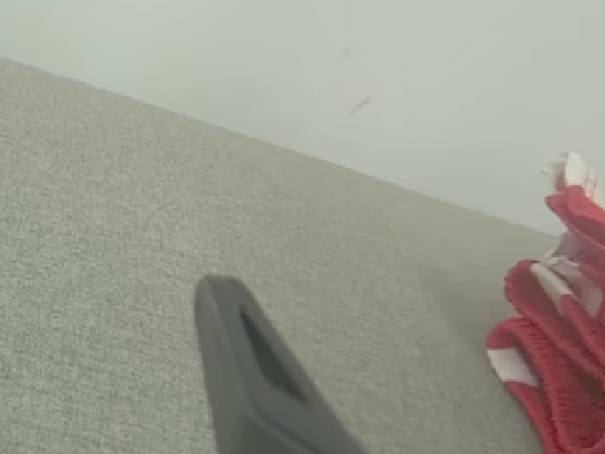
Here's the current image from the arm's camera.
The distance from the camera to the spot at pixel (398, 277) comes out to 380 mm.
Seen from the camera, the spot at pixel (336, 229) lies at a depth of 396 mm.
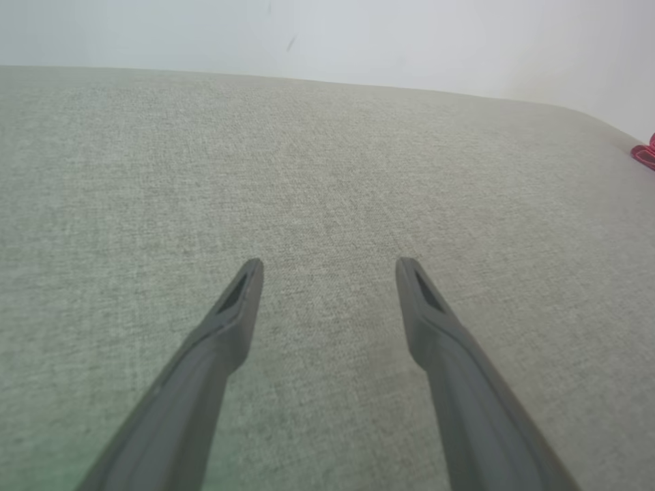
The distance from the camera to the spot at pixel (474, 247) comes out to 160 mm.
Seen from the camera, the white wall located at (325, 34) lies at a depth of 475 mm.
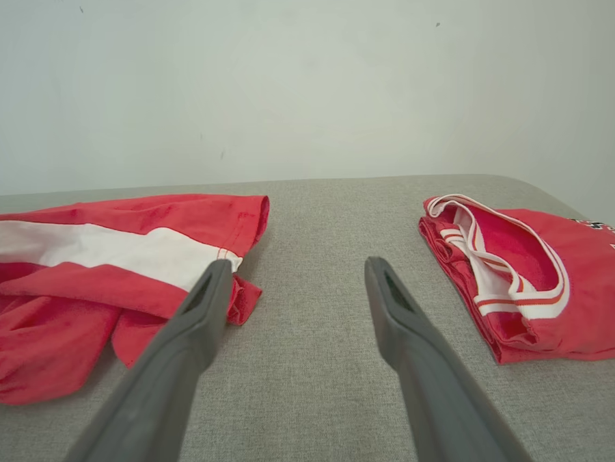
The distance from the camera to the jersey located at (590, 281) comes out to 222 mm.
Seen from the camera, the spot at pixel (371, 116) lies at a depth of 626 mm.
